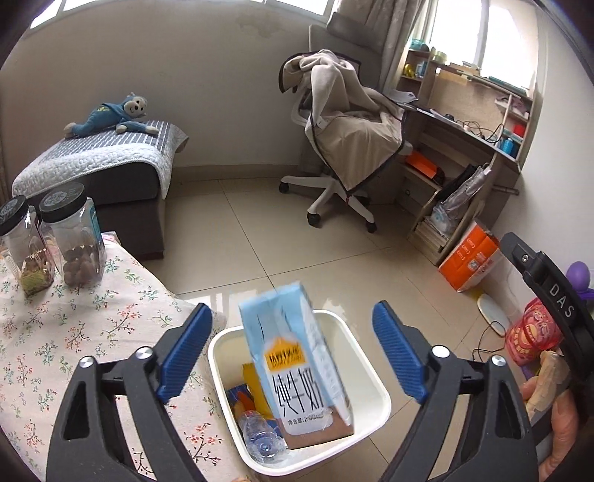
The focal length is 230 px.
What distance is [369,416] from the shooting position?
0.862 feet

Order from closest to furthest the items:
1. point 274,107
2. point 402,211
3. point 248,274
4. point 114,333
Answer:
point 114,333 → point 248,274 → point 274,107 → point 402,211

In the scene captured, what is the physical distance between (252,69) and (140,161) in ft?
2.766

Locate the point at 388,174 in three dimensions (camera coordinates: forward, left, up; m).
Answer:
(1.338, -0.615, 0.456)

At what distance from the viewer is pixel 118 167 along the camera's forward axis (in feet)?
1.389

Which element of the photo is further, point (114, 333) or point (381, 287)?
point (381, 287)

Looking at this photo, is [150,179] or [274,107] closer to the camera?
[150,179]

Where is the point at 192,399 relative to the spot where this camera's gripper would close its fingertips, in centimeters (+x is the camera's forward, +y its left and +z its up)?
(8.5, 12.3, -15.5)

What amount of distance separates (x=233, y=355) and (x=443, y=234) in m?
1.144

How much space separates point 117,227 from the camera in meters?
0.532

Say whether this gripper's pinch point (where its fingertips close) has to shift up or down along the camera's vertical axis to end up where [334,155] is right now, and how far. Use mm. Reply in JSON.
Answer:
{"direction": "up", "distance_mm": 362}

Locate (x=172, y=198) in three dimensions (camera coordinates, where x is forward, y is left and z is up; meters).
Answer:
(0.988, 0.582, 0.227)

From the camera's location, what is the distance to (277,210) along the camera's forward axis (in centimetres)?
110.2

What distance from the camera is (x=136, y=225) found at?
0.562 metres

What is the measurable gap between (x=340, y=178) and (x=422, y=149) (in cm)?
91.5

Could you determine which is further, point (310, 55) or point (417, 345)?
point (310, 55)

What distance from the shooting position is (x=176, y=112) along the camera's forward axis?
878 millimetres

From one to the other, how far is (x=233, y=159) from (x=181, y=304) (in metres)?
1.064

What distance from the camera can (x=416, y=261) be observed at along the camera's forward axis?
104.7 centimetres

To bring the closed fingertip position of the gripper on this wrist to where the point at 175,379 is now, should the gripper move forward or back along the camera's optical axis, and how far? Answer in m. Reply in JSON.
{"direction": "back", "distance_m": 0.067}

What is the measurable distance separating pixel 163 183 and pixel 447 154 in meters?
1.474

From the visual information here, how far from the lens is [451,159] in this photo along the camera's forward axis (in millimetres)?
1090

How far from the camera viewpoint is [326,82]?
0.675 metres

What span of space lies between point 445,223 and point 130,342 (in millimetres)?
1286

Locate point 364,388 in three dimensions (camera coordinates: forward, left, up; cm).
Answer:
(29.8, -11.4, -22.5)

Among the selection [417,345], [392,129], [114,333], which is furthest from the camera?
[392,129]

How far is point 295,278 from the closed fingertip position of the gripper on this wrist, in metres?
0.665
